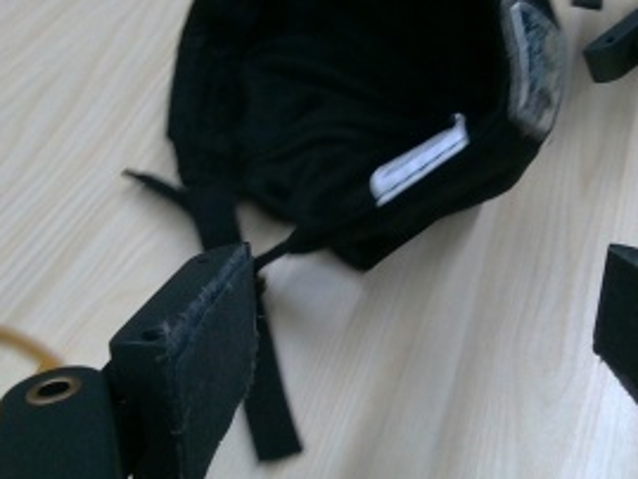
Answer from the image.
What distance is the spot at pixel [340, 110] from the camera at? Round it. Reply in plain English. In camera coordinates, the spot at pixel [340, 110] has a depth of 28 cm.
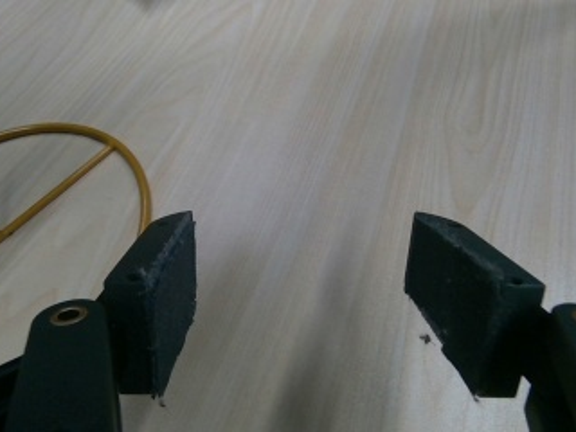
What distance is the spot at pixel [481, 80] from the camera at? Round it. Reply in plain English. In camera coordinates, the spot at pixel [481, 80] has a depth of 23 cm.
